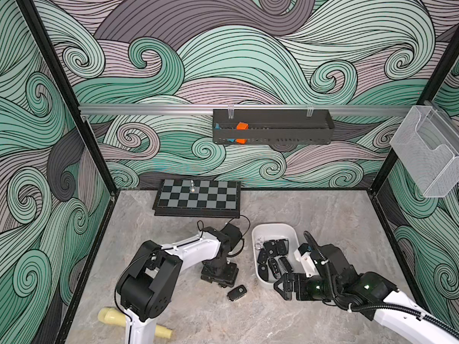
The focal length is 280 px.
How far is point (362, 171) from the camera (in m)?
1.214
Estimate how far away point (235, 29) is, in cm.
79.9
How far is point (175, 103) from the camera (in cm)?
97.1
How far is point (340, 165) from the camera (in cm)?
117.9
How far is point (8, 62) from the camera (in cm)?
69.7
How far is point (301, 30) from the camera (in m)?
0.803
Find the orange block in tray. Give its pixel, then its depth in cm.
(240, 125), 88.6 cm
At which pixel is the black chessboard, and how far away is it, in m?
(174, 197), 1.159 m
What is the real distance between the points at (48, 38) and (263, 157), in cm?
80.4
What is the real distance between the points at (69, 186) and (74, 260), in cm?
26.6
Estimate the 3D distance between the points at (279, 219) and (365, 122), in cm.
48.6
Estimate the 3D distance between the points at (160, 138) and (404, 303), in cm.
95.2
